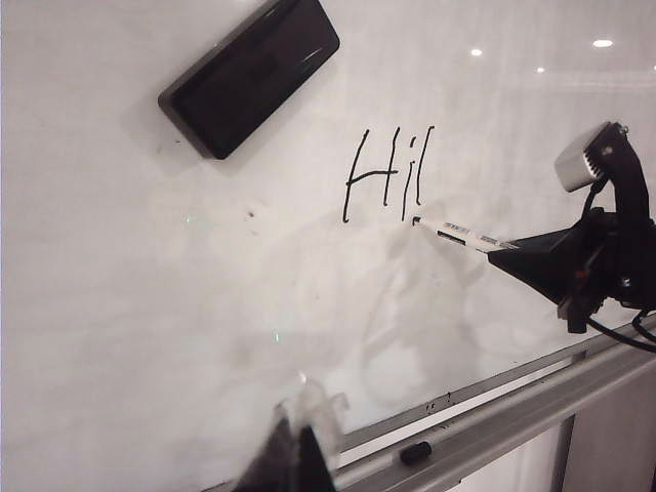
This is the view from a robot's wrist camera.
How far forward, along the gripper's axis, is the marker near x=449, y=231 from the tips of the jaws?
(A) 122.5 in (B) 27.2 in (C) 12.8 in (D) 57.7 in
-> (C) 12.8 in
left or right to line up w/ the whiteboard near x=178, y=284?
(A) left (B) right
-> (A) left
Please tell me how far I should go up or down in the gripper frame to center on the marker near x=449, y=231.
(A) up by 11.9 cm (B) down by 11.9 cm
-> (B) down by 11.9 cm
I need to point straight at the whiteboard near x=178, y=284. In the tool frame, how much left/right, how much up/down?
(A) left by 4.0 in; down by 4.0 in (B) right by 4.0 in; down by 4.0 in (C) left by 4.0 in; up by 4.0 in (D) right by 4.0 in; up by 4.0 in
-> (A) left by 4.0 in; down by 4.0 in
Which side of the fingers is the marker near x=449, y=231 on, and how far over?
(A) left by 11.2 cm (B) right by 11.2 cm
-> (B) right by 11.2 cm
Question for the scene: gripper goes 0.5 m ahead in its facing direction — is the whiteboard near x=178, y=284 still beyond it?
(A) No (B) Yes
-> (A) No
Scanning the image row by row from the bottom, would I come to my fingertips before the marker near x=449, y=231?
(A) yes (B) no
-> (A) yes
